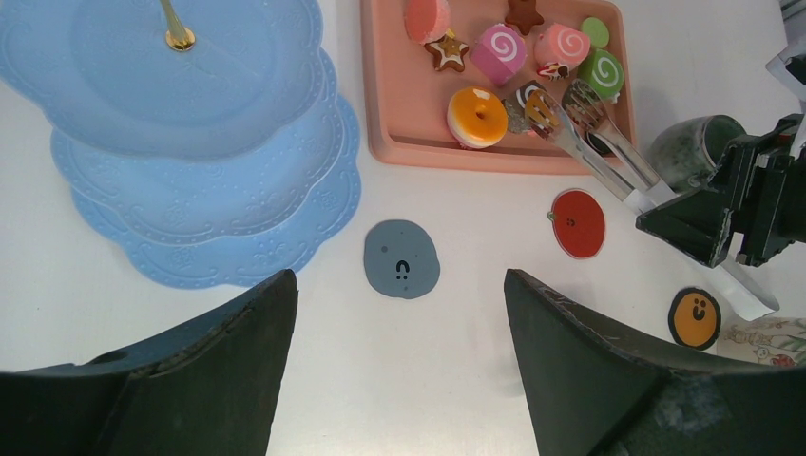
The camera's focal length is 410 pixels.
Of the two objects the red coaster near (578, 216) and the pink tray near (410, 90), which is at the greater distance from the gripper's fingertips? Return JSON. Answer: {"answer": "red coaster"}
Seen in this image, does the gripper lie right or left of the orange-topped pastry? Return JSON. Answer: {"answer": "left"}
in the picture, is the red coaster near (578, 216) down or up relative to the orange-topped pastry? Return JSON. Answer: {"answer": "down"}
